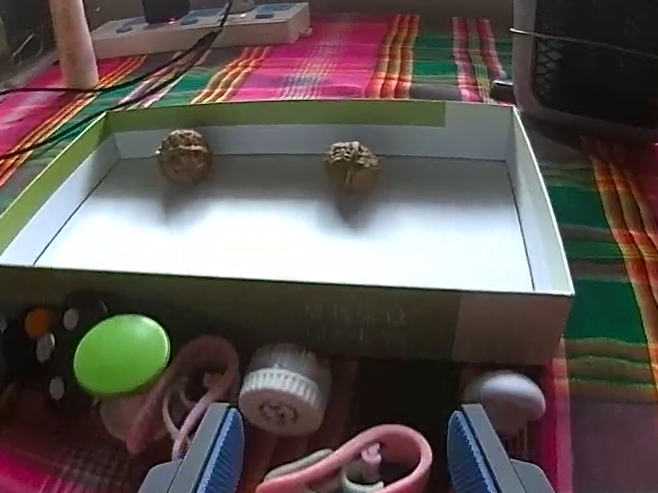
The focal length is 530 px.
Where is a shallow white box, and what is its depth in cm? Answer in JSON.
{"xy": [258, 300], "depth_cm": 17.2}
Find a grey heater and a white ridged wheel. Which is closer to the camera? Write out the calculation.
Grey heater: pixel (605, 31), depth: about 25.7 cm
White ridged wheel: pixel (284, 392), depth: about 15.1 cm
Compare the depths: 15.1 < 25.7
Closer to the camera: white ridged wheel
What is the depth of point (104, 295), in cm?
18.3
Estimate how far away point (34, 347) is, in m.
0.183
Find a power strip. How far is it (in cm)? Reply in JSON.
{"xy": [206, 27], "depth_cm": 46.8}
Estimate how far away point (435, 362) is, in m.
0.185
